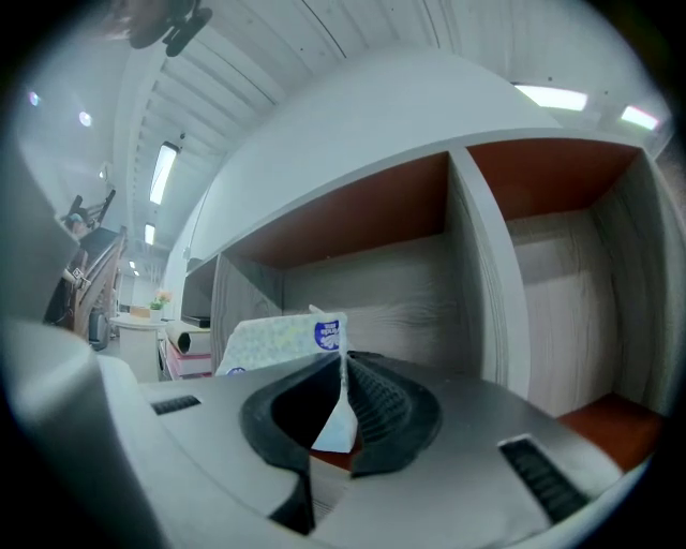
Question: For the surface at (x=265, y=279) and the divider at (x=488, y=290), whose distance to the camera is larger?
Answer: the surface at (x=265, y=279)

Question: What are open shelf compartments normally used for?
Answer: They are used for storing or displaying things.

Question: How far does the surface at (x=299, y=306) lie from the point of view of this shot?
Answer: ~0.286 meters

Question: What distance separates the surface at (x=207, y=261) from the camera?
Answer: ~0.258 meters

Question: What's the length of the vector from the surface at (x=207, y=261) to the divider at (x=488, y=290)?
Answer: ~0.396 meters

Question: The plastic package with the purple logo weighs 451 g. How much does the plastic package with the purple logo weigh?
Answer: It weighs 451 g.

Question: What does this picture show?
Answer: A fisheye view from a gripper holding the end of a soft, patterned plastic package in front of open wooden shelf compartments, in a room with a white ribbed ceiling.

